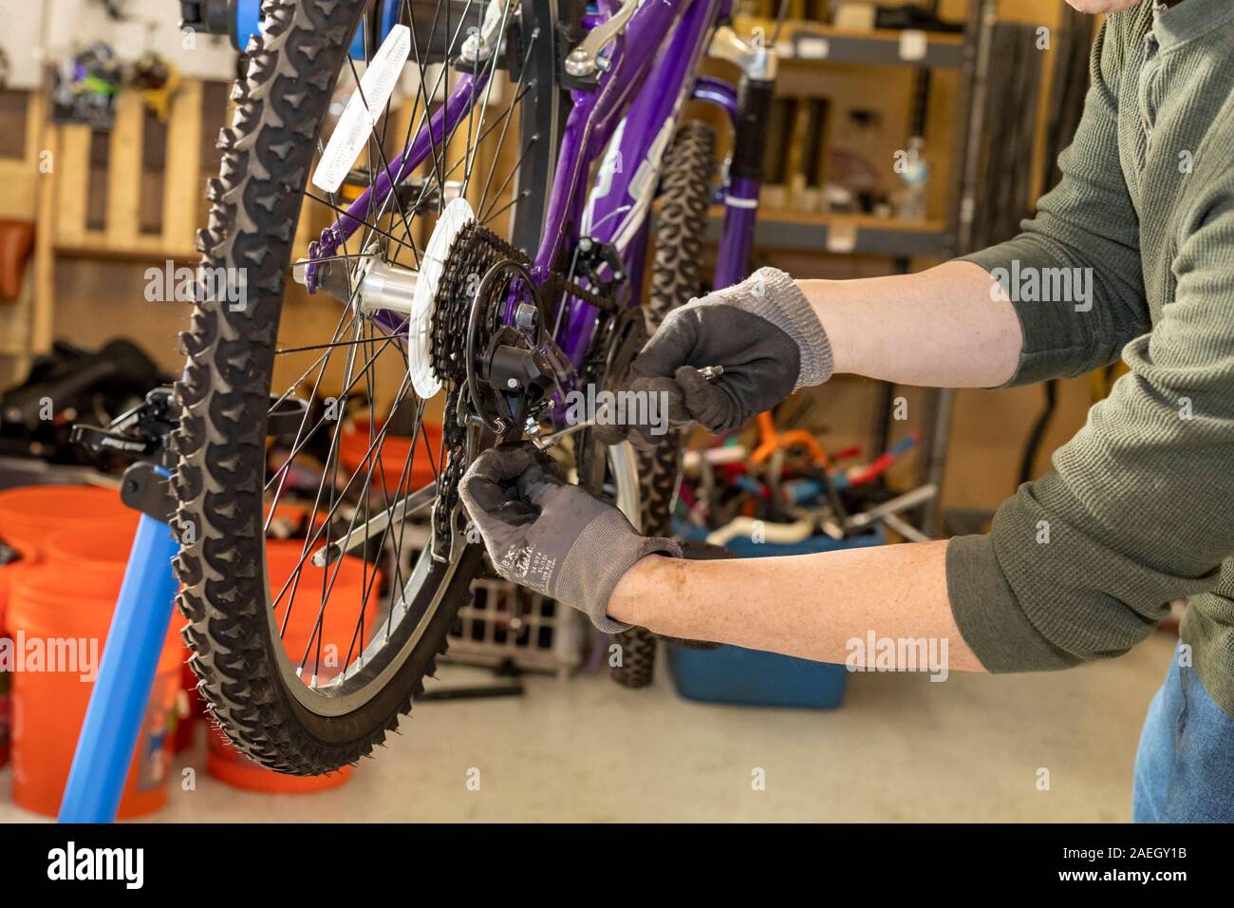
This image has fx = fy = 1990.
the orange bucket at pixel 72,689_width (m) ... 0.26
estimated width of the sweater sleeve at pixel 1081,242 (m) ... 0.18
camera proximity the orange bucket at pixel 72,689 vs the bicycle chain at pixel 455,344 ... bicycle chain
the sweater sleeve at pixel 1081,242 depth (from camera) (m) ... 2.06
